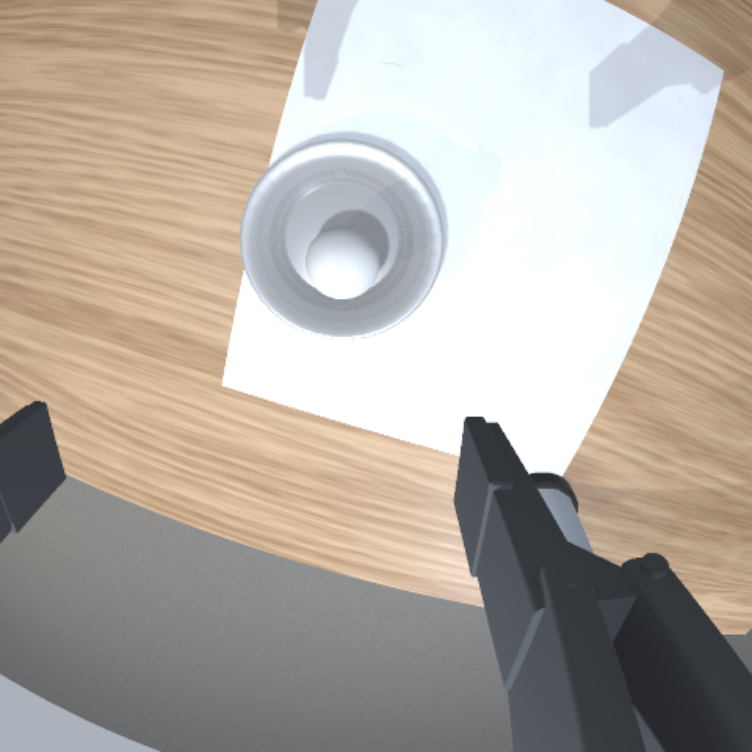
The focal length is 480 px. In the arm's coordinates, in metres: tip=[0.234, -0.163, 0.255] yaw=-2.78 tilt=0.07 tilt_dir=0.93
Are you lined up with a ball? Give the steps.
Ball: pixel (342, 262)
Where the gripper would land: (344, 268)
Offset right in the image ≈ -0.001 m
Offset up in the image ≈ 0.005 m
Image right, in the arm's axes = (cos(yaw), sin(yaw)) = (cos(-2.78), sin(-2.78)) = (-0.935, -0.354)
Image up, in the arm's axes = (-sin(yaw), cos(yaw)) = (0.354, -0.935)
Move = offset right * image right + offset up * image up = -0.001 * (-0.935, -0.354) + 0.005 * (0.354, -0.935) = (0.003, -0.004) m
New position = tip + move = (0.234, -0.163) + (0.003, -0.004) = (0.237, -0.167) m
Distance to move = sqrt(0.003^2 + (-0.004)^2) = 0.005 m
Lined up (within 0.02 m)? 0.005 < 0.02, so yes
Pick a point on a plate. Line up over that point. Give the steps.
Plate: pixel (328, 199)
Where the gripper would land: (344, 268)
Offset right in the image ≈ -0.020 m
Offset up in the image ≈ 0.046 m
Image right, in the arm's axes = (cos(yaw), sin(yaw)) = (cos(-2.78), sin(-2.78)) = (-0.935, -0.354)
Image up, in the arm's axes = (-sin(yaw), cos(yaw)) = (0.354, -0.935)
Move = offset right * image right + offset up * image up = -0.020 * (-0.935, -0.354) + 0.046 * (0.354, -0.935) = (0.035, -0.036) m
New position = tip + move = (0.234, -0.163) + (0.035, -0.036) = (0.269, -0.199) m
Distance to move = sqrt(0.035^2 + (-0.036)^2) = 0.050 m
Lined up to begin with (within 0.02 m)? 0.050 >= 0.02, so no
